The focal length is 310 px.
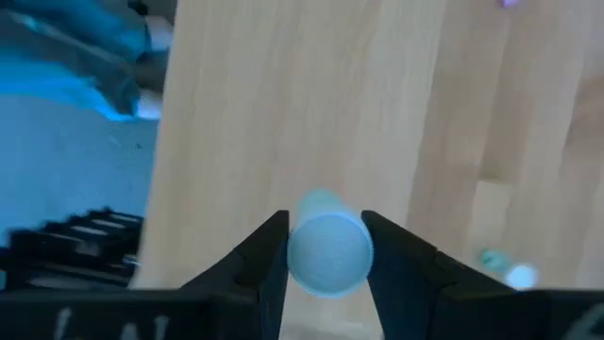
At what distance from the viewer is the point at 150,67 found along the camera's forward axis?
1.203 m

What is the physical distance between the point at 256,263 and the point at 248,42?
194mm

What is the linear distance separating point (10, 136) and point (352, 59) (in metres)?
1.626

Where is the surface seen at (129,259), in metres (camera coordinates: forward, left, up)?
(0.436, 0.247, -0.132)

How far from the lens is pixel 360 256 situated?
83 mm

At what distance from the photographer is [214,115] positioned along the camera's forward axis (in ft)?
0.733

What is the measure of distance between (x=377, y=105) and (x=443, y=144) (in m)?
0.184

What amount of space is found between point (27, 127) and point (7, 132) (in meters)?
0.093

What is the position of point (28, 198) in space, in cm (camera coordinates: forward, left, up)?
(126.7, 114.7, -13.1)

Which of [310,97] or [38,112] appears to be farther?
[38,112]

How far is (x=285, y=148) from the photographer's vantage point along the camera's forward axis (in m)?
0.223

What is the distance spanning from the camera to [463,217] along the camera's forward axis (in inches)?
14.32

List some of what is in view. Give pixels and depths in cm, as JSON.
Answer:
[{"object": "pale bottle", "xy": [328, 250], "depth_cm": 8.2}]

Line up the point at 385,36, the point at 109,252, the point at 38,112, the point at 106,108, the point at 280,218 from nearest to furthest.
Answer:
the point at 280,218
the point at 385,36
the point at 109,252
the point at 106,108
the point at 38,112

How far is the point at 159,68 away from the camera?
1202 millimetres

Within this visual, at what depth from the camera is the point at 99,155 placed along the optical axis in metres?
1.241

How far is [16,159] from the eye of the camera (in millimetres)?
1261

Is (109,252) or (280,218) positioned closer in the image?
(280,218)
